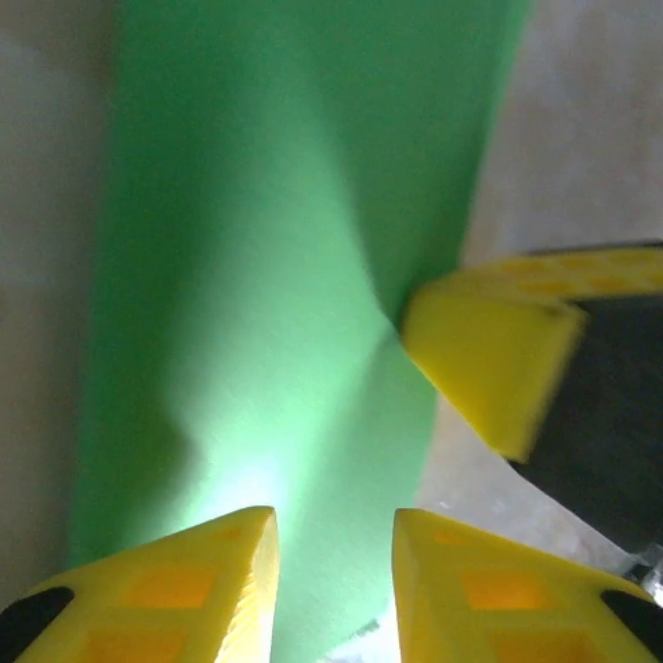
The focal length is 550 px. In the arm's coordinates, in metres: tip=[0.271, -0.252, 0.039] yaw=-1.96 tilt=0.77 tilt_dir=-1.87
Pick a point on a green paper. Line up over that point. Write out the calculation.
Green paper: at (272, 249)
Where the gripper would land: (249, 470)
Gap right in the image ≈ 0.007 m
Gap up in the image ≈ 0.044 m
Image right, in the arm's axes = (cos(yaw), sin(yaw)) = (cos(-1.96), sin(-1.96)) = (-0.379, -0.925)
Image up, in the arm's axes = (-sin(yaw), cos(yaw)) = (0.925, -0.379)
Move = gap right × image right + gap up × image up = 0.007 × (-0.379, -0.925) + 0.044 × (0.925, -0.379) = (0.038, -0.023) m
Goal = tip + move = (0.271, -0.252) + (0.038, -0.023) = (0.309, -0.275) m
Length of the move = √(0.038² + (-0.023)²) = 0.044 m
Lined up before the move (within 0.02 m)? 0.044 ≥ 0.02, so no
